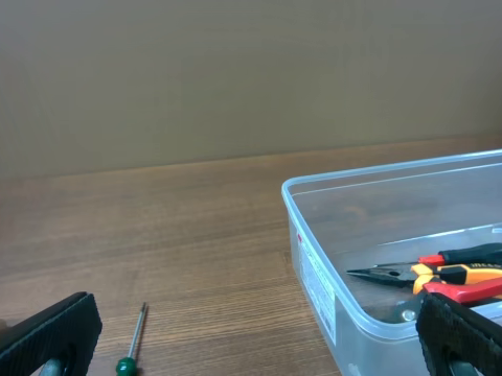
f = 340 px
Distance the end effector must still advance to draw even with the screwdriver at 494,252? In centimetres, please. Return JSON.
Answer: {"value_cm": 20.7}
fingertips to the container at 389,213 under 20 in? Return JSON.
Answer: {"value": true}
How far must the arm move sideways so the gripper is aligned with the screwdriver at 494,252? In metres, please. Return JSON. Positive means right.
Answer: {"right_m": 0.235}
